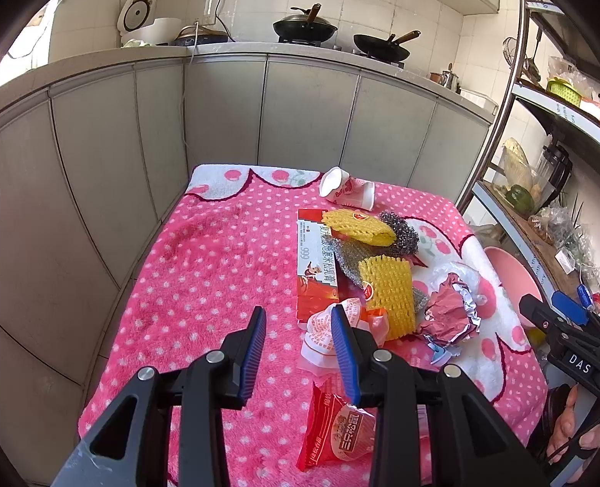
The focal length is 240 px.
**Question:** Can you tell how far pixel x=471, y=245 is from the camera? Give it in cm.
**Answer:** 34.3 cm.

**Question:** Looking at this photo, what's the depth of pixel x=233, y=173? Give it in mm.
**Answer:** 382 mm.

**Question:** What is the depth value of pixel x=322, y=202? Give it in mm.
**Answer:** 369 mm.

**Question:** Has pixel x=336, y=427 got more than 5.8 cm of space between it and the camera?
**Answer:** Yes.

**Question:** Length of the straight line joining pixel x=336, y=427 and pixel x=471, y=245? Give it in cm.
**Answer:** 38.3 cm.

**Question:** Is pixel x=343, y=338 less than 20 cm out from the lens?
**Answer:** Yes.

